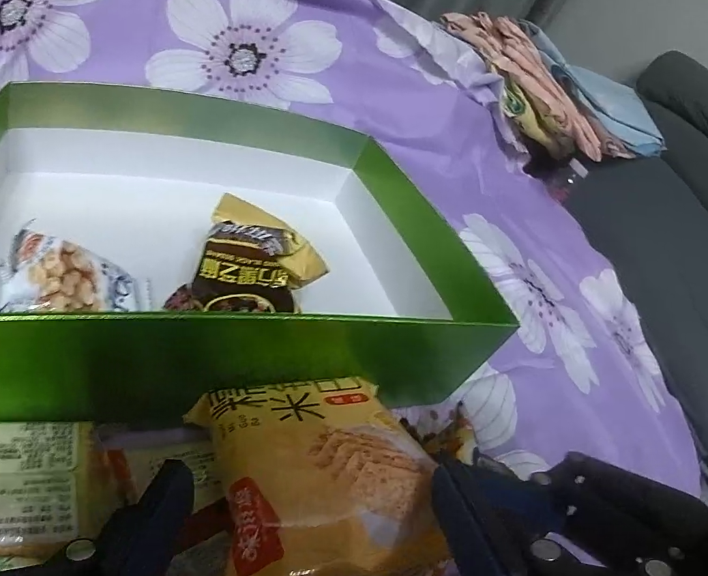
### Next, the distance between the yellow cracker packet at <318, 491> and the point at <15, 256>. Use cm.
14.5 cm

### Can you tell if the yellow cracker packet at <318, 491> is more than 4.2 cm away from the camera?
yes

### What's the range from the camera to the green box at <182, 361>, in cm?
12.3 cm

